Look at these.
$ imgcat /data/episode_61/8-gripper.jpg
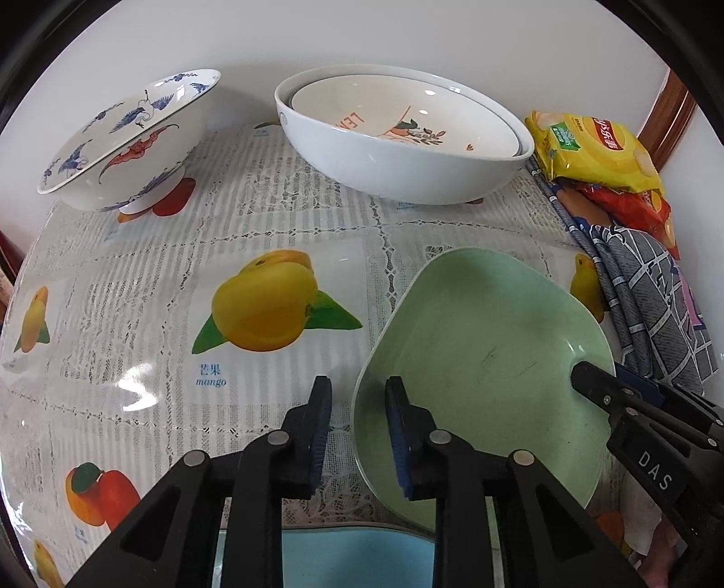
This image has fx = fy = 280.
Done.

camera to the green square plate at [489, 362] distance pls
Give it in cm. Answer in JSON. {"estimate_cm": 13.8}
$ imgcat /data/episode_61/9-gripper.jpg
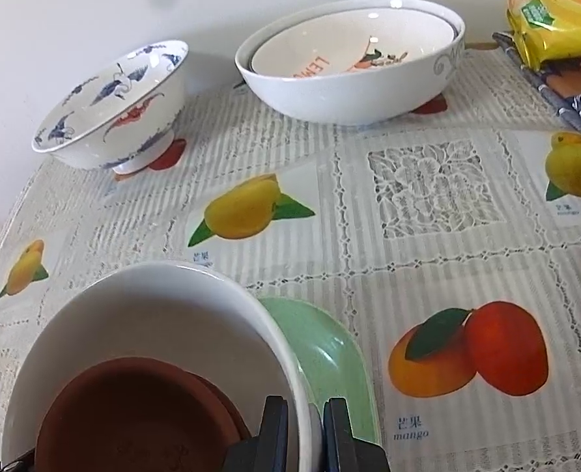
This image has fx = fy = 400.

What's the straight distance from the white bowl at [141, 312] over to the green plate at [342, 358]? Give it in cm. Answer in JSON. {"estimate_cm": 7.9}
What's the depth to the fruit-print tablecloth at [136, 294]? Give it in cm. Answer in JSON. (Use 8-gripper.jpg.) {"estimate_cm": 14.0}
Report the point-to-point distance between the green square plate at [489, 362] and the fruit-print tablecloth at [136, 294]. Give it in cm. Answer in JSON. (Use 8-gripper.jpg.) {"estimate_cm": 22.0}
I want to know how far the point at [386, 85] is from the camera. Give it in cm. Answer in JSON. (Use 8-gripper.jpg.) {"estimate_cm": 20.4}
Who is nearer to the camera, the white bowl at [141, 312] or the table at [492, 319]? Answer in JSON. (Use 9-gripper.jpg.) {"estimate": "white bowl"}
